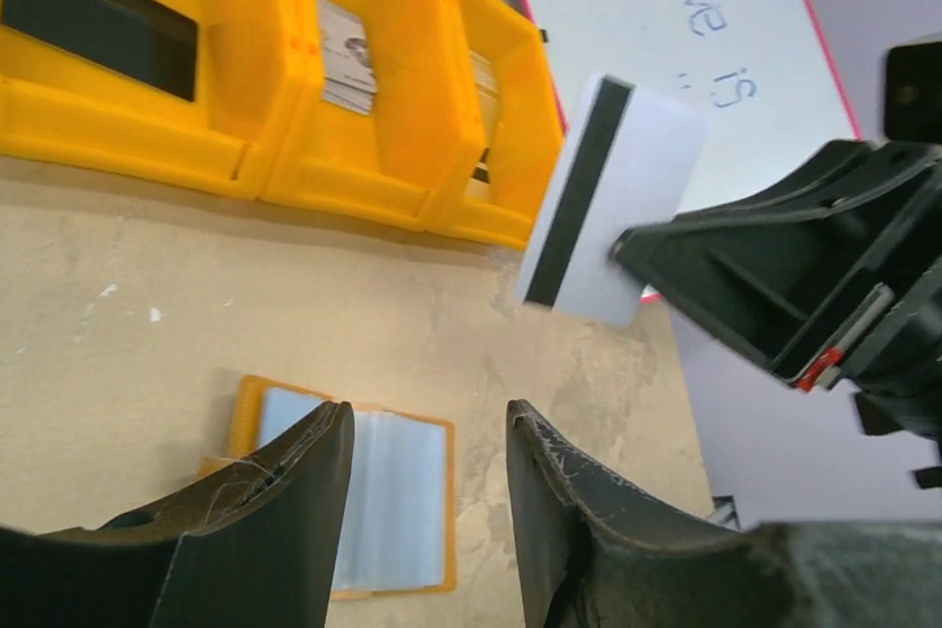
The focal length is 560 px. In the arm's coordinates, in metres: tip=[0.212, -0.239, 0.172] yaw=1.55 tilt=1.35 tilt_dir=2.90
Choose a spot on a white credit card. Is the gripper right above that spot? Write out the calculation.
White credit card: at (631, 149)
Going straight down, the gripper lands at: (180, 478)
Offset right in the image ≈ 0.056 m
Offset up in the image ≈ 0.099 m
Image right, in the arm's axes = (cos(yaw), sin(yaw)) = (cos(1.55), sin(1.55)) = (0.021, 1.000)
Image up, in the arm's axes = (-sin(yaw), cos(yaw)) = (-1.000, 0.021)
Move = offset right · image right + offset up · image up = 0.056 · (0.021, 1.000) + 0.099 · (-1.000, 0.021) = (-0.098, 0.058) m
Target = tip + move = (0.212, -0.239) + (-0.098, 0.058) = (0.114, -0.181) m
Distance to move = √((-0.098)² + 0.058²) = 0.114 m
Lined up (within 0.02 m)? 0.114 ≥ 0.02, so no
